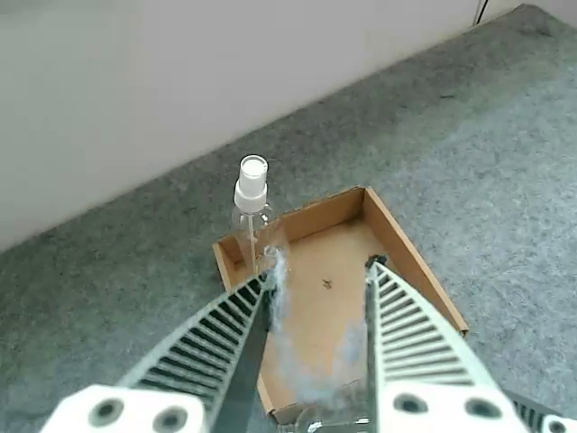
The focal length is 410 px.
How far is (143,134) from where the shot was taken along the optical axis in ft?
1.428

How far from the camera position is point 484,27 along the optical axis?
0.591m

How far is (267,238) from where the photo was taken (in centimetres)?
32.4

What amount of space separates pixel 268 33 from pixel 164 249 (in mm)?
252

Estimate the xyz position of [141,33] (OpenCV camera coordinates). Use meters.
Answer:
(-0.133, -0.165, 0.372)

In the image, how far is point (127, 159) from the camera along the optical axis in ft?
1.454

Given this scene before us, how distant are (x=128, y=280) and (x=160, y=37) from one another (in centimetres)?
23.2

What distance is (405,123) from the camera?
48.4cm

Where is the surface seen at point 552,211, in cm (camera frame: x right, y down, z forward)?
(24.9, -0.4, 38.4)

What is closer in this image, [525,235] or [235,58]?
[525,235]

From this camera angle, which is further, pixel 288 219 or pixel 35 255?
pixel 35 255

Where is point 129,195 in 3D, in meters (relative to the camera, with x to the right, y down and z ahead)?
(-0.179, -0.023, 0.462)

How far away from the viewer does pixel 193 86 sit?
16.95 inches

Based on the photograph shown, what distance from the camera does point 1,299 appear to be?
395 millimetres

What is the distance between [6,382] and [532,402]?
387mm

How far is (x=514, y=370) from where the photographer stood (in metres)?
0.304

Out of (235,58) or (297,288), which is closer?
(297,288)

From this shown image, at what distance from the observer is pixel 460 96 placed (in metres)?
0.502

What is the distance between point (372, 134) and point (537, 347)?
0.893 ft

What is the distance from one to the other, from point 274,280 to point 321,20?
0.411 meters

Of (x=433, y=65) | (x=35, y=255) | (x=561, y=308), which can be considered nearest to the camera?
(x=561, y=308)

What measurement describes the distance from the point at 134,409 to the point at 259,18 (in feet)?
1.385

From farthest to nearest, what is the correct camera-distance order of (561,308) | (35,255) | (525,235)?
(35,255) > (525,235) > (561,308)
